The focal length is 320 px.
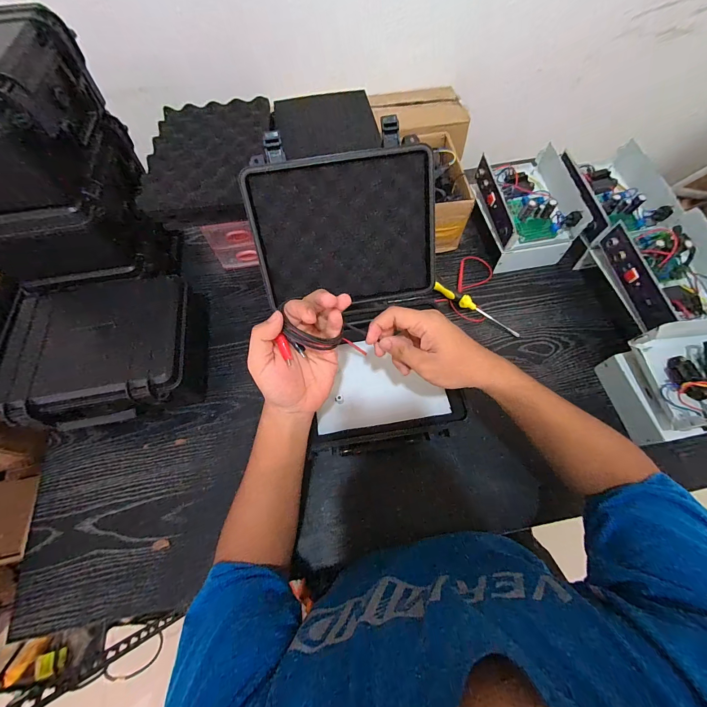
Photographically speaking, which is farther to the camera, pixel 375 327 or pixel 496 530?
pixel 496 530

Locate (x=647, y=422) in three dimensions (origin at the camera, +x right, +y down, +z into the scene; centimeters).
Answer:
(46.1, 10.8, 49.3)

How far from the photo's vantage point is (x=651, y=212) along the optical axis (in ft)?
1.975

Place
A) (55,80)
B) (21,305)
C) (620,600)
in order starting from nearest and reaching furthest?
(620,600)
(55,80)
(21,305)

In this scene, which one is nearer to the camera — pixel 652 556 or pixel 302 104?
pixel 652 556

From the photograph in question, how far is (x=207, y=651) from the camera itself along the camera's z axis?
0.967 feet

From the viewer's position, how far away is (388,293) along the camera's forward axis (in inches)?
21.16

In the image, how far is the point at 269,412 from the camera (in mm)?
345

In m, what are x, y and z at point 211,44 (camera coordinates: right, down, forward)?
(-0.370, -0.807, 0.822)

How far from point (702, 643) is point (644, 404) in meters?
0.347

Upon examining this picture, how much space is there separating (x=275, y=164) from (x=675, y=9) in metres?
1.326

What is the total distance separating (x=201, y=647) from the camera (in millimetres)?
300

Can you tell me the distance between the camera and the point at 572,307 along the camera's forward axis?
0.636m

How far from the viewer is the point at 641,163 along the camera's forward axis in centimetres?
62.7

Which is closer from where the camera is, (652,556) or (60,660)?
(652,556)

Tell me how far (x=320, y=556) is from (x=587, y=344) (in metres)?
0.600

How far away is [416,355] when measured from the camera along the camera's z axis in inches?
13.71

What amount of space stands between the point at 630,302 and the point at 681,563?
437mm

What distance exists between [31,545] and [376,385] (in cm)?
57.7

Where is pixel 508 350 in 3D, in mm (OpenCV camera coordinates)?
(296, -6, 602)

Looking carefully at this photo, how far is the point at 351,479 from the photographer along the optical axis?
51.6 cm

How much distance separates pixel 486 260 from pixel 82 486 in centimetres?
86.2

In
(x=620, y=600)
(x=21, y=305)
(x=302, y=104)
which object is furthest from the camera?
(x=302, y=104)
